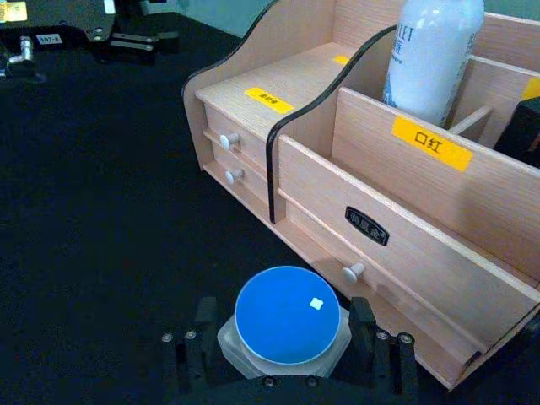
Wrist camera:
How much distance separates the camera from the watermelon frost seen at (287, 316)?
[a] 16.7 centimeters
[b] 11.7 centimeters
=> [a]
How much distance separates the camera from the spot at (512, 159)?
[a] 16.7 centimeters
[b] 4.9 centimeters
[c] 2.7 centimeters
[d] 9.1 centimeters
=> [a]
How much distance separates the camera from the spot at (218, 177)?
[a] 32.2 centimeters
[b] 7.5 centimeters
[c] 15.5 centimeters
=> [a]
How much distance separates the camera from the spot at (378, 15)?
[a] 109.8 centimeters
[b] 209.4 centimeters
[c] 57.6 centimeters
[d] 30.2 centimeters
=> [d]
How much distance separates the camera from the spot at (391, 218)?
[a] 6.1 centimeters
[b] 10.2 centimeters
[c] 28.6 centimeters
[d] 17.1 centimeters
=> [d]
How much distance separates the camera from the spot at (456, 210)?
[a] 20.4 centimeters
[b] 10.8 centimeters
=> [a]
